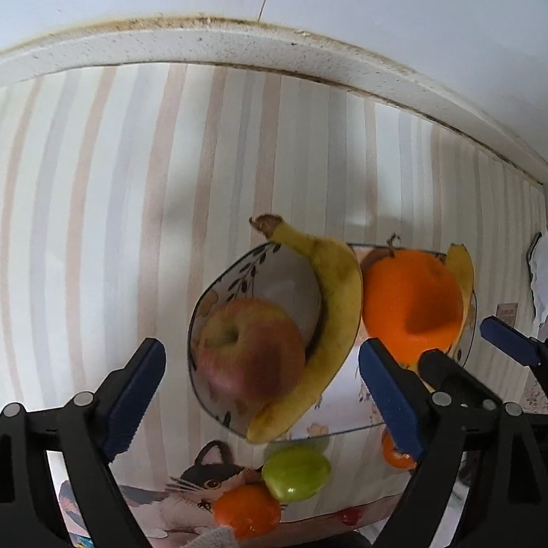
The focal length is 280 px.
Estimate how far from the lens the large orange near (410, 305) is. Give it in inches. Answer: About 6.2 inches.
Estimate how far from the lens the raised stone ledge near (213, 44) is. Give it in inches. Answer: About 6.7 inches.
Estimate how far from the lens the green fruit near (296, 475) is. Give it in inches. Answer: About 7.2 inches.
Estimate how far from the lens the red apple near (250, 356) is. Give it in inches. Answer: About 5.6 inches.
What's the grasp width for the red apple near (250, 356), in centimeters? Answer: About 6.2 centimeters.
